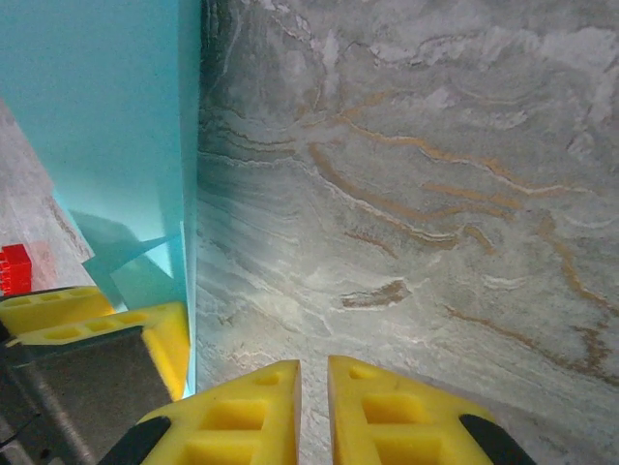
How far is the red block from me, looking through this camera? In centimetres, please. Answer: The camera is 40.1 cm from the red block.
left shift needed to align gripper with the red block? Answer: Yes
